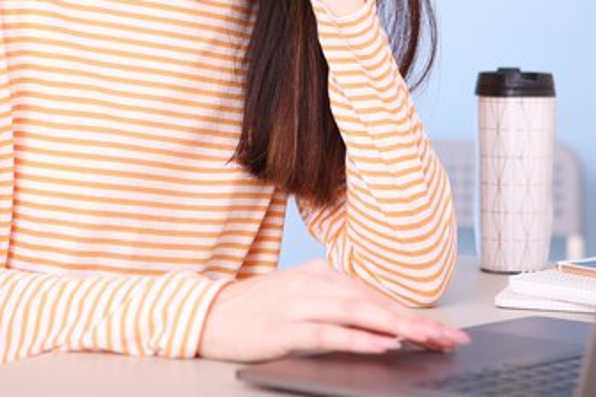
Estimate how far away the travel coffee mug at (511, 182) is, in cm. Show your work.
Edge pixels: (515, 67), (519, 274)
Actual size ≈ 16.2 cm
Size in pixels = sqrt((519 - 515)^2 + (274 - 67)^2) = 207 px
Focal length ≈ 2470 px
Depth = focal length * actual size / size in pixels = 2470 * 16.2 / 207 = 193.3 cm
